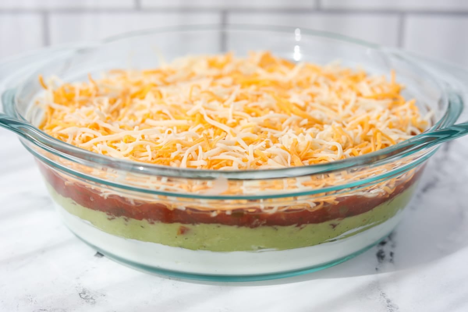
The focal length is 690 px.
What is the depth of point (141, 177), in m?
0.35
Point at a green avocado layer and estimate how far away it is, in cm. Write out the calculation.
Position in the image: (236, 232)
Endpoints: (59, 204), (407, 201)
Size in pixels = sqrt((407 - 59)**2 + (204 - 201)**2) = 348 px
Physical size ~ 18.7 cm
Depth = focal length * physical size / size in pixels = 690 * 18.7 / 348 = 37.1 cm
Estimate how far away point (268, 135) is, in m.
0.41
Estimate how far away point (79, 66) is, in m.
0.57
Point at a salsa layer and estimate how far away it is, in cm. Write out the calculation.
Position in the image: (204, 216)
Endpoints: (55, 191), (409, 185)
Size in pixels = sqrt((409 - 55)**2 + (191 - 185)**2) = 354 px
Physical size ~ 18.8 cm
Depth = focal length * physical size / size in pixels = 690 * 18.8 / 354 = 36.6 cm
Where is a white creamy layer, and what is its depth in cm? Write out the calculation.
Position in the image: (231, 257)
Endpoints: (67, 225), (383, 236)
Size in pixels = sqrt((383 - 67)**2 + (236 - 225)**2) = 316 px
Physical size ~ 17.4 cm
Depth = focal length * physical size / size in pixels = 690 * 17.4 / 316 = 38.0 cm
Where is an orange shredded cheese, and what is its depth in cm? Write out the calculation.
Position in the image: (231, 113)
Endpoints: (46, 113), (419, 113)
Size in pixels = 419 - 46 = 373 px
Physical size ~ 24.1 cm
Depth = focal length * physical size / size in pixels = 690 * 24.1 / 373 = 44.6 cm
